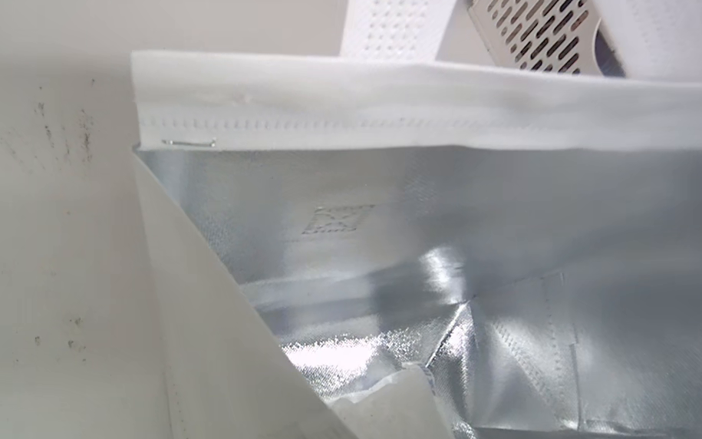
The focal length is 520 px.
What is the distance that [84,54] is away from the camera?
42.5 centimetres

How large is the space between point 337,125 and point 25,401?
0.301 m

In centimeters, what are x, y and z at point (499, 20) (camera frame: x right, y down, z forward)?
(15.9, -21.1, 61.5)

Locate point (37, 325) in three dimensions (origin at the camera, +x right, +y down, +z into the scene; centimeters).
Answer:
(-21.1, 6.8, 31.8)

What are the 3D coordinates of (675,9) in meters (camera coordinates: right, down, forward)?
(0.069, -0.044, 0.128)

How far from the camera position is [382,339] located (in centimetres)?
38.3

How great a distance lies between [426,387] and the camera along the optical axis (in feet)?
1.218

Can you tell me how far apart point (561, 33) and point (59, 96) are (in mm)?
480

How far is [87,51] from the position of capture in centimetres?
42.9

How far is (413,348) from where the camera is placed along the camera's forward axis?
0.384 m

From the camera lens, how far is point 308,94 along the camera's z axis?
10.5 cm

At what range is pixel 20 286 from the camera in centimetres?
32.2

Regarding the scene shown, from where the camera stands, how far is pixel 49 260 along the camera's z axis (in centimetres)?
33.8

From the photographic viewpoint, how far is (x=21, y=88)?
38.7 centimetres

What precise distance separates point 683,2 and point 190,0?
475 millimetres
